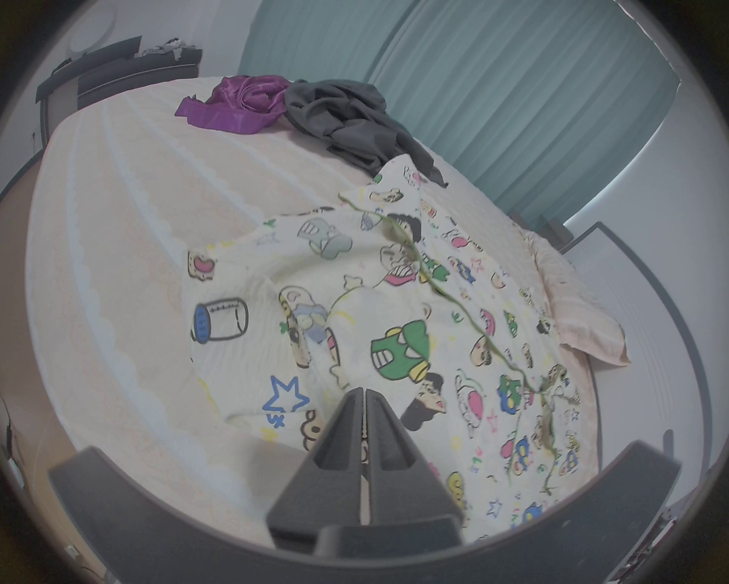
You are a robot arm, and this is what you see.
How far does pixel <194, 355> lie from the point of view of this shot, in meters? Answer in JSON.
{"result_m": 0.080}
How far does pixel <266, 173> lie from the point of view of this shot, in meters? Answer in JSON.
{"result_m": 0.199}
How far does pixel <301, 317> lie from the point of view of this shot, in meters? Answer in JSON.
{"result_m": 0.129}
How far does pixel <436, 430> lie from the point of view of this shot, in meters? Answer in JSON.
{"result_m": 0.126}
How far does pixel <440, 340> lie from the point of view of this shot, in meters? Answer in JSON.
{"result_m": 0.180}
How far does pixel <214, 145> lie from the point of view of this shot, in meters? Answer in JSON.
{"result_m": 0.187}
